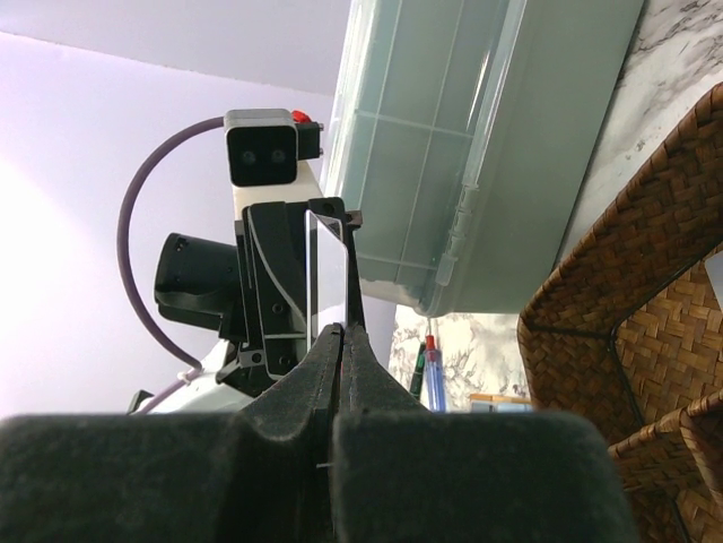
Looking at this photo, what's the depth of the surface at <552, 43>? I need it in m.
0.33
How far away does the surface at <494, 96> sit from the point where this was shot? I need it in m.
0.32
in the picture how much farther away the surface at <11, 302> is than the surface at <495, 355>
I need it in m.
0.39
